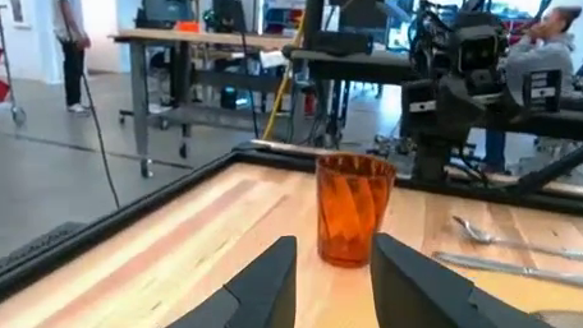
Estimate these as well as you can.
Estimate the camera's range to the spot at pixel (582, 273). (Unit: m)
0.480
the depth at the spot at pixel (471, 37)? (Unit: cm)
50.6
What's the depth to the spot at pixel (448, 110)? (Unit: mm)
502
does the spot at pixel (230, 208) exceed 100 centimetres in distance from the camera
No
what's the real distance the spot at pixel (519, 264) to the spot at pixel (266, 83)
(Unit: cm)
271.1
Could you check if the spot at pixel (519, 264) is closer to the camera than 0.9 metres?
Yes
